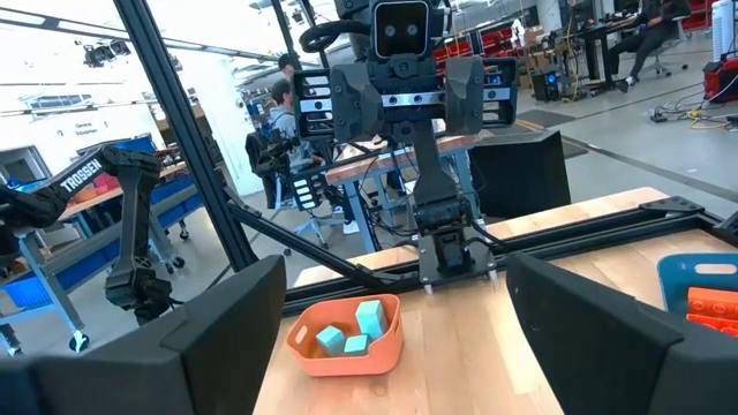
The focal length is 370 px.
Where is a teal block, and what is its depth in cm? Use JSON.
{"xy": [370, 311], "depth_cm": 49.9}
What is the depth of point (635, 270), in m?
0.507
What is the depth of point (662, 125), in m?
3.488
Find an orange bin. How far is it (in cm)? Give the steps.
Location: (329, 312)
Edges: (287, 343), (401, 332)
Apparent span = sqrt((401 - 287)^2 + (343 - 332)^2) = 115 px
Real span: about 15.9 cm
Depth = focal length * real span / apparent span = 370 * 15.9 / 115 = 51.2 cm
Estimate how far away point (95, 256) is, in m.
3.115
